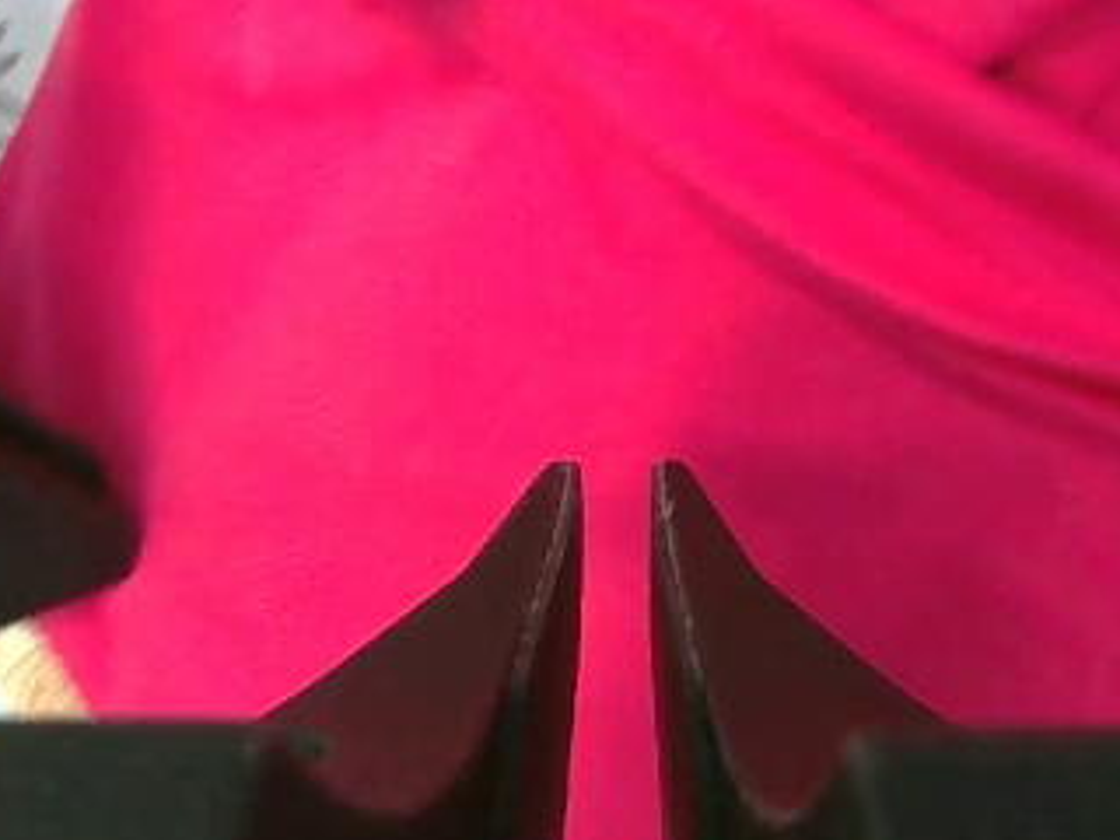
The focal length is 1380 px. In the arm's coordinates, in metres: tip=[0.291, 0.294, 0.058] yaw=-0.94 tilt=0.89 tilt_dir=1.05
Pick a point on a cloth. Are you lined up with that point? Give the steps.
Cloth: pixel (1009, 15)
Where the gripper would land, going straight down: (724, 451)
Offset right in the image ≈ 0.036 m
Offset up in the image ≈ 0.053 m
Image right, in the arm's axes = (cos(yaw), sin(yaw)) = (cos(-0.94), sin(-0.94)) = (0.590, -0.808)
Image up, in the arm's axes = (-sin(yaw), cos(yaw)) = (0.808, 0.590)
Move = offset right × image right + offset up × image up = 0.036 × (0.590, -0.808) + 0.053 × (0.808, 0.590) = (0.064, 0.002) m
Target = tip + move = (0.291, 0.294) + (0.064, 0.002) = (0.355, 0.296) m
Length of the move = √(0.064² + 0.002²) = 0.064 m
Lined up (within 0.02 m)? 0.064 ≥ 0.02, so no
